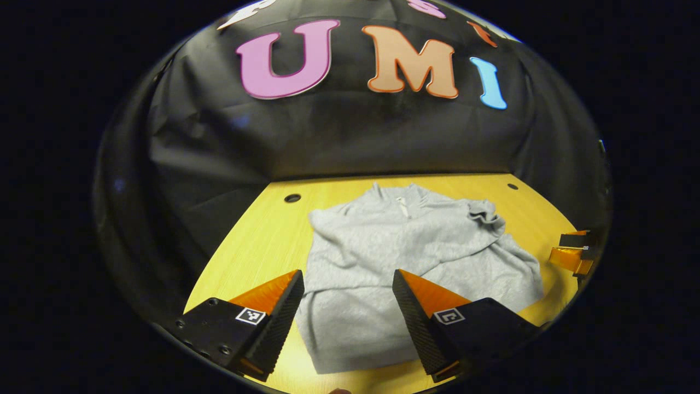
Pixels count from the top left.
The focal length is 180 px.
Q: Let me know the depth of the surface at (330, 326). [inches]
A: 6.7in
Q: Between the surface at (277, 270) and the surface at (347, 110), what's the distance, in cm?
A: 48.1cm
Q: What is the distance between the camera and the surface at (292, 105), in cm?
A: 41.0cm
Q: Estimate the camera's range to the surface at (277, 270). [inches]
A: 10.4in
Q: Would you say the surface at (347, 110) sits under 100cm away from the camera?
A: yep
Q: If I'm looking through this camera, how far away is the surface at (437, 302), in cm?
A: 7.8cm
